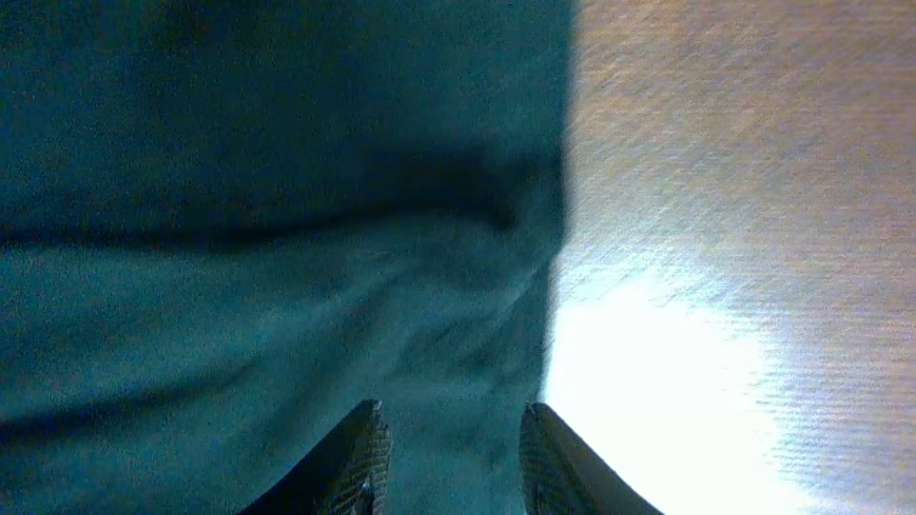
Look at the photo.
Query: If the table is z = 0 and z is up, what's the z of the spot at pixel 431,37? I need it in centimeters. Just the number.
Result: 0.0
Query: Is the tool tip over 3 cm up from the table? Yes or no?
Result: yes
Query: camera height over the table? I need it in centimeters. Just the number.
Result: 12.2
